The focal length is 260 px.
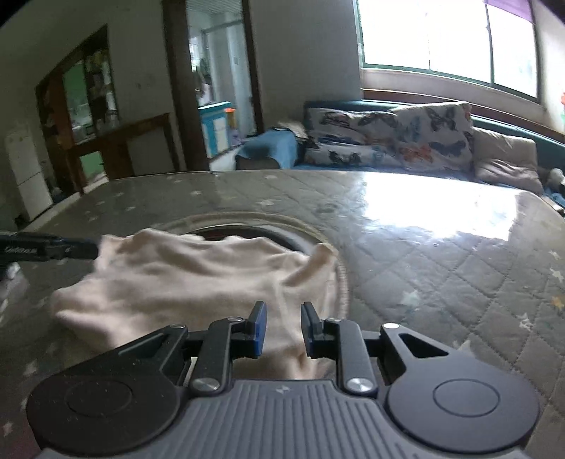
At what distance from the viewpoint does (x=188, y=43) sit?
1813 mm

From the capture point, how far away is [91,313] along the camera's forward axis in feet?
0.666

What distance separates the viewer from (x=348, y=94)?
1.614 meters

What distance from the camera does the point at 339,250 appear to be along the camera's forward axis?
11.04 inches

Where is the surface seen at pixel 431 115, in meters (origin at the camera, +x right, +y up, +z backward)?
(0.931, 0.814, -1.306)

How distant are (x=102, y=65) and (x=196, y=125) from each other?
1751mm

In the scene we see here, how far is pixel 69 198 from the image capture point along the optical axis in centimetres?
291.9

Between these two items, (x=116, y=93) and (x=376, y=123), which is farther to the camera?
(x=116, y=93)

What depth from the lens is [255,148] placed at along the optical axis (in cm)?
123.2

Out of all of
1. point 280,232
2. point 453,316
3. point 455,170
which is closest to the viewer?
point 453,316

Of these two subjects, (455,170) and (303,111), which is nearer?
(455,170)

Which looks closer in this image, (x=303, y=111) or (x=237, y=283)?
(x=237, y=283)

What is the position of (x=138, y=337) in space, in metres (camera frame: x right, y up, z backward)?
(-0.123, -0.078, -0.188)

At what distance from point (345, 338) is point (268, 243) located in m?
0.187

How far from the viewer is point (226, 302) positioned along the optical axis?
0.202m

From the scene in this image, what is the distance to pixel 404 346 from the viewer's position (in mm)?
72

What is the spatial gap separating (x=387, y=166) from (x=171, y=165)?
202.2cm

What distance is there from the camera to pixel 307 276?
218 millimetres

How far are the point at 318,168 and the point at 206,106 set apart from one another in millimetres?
2163

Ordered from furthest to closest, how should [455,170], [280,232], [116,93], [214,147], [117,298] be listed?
[214,147], [116,93], [455,170], [280,232], [117,298]

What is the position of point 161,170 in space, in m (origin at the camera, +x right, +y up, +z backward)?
(-1.262, 0.779, -2.445)

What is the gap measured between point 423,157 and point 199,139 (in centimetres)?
203.3

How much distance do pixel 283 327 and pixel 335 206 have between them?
24.1 centimetres
